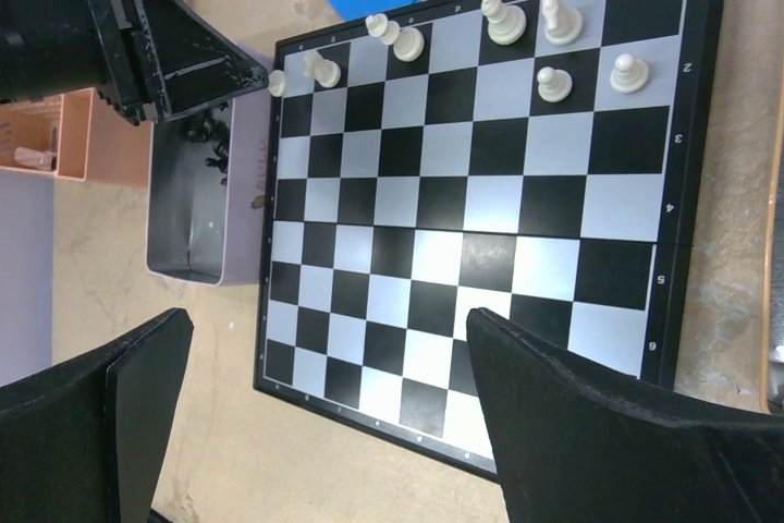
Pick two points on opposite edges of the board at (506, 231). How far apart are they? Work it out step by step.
Real span ≈ 27.3 cm
Edge pixels: (267, 216), (690, 244)
Span in pixels = √((690 - 267)² + (244 - 216)²) = 424 px
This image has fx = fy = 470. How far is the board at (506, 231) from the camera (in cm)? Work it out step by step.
Distance = focal length × real span / span in pixels = 470 × 27.3 / 424 = 30.3 cm
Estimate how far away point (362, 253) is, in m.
0.324
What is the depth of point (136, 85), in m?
0.254
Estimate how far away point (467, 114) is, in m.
0.275
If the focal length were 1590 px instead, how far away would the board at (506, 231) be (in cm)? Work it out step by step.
Distance = focal length × real span / span in pixels = 1590 × 27.3 / 424 = 102.4 cm
